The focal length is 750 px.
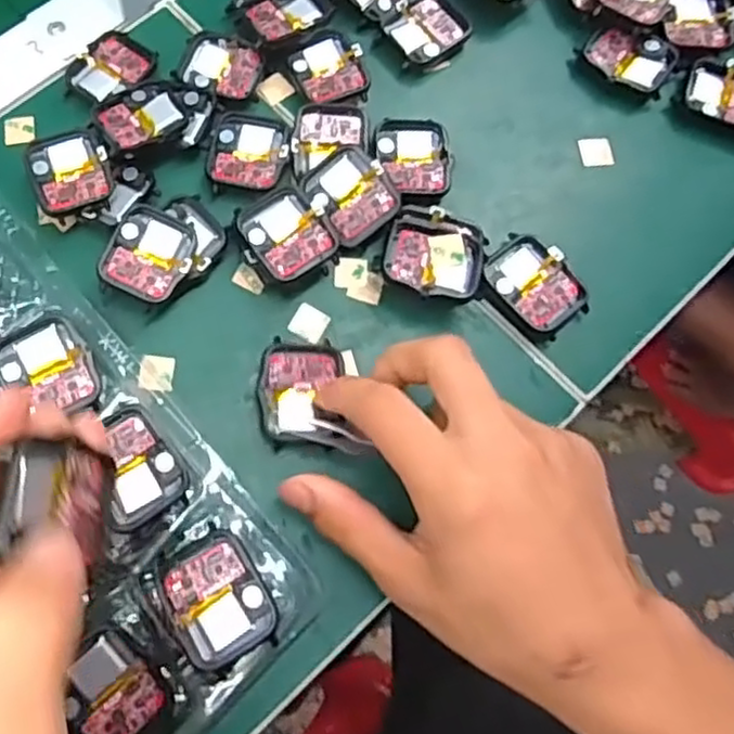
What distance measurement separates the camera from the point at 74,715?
0.278 meters

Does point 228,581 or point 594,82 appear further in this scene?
point 594,82

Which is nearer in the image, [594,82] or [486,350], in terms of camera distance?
[486,350]

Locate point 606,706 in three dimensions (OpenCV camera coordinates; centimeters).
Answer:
(7.8, 11.5, 30.3)

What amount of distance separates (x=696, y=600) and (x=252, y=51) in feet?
3.288

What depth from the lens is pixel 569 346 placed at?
0.372 m

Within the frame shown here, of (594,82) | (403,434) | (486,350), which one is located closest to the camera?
(403,434)

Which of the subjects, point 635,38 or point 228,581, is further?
point 635,38

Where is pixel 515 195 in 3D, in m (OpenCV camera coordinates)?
(0.071, -0.088, 0.387)

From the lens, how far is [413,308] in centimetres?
36.3

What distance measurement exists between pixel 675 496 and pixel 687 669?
0.890 m

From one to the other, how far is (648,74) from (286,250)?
21.7 cm

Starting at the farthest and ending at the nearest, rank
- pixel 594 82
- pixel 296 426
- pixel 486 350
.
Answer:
pixel 594 82 → pixel 486 350 → pixel 296 426

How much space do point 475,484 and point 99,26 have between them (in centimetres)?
29.8

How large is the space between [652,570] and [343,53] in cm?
94.0

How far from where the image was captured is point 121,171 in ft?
1.122

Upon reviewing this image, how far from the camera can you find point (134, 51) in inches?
14.28

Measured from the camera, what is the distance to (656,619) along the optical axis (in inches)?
12.45

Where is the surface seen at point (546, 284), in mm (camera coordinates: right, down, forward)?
(80, -42, 370)

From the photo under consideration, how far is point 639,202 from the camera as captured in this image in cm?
40.3

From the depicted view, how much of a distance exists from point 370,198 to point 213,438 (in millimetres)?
134

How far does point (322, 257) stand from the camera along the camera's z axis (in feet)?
1.133

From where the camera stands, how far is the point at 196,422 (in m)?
0.330
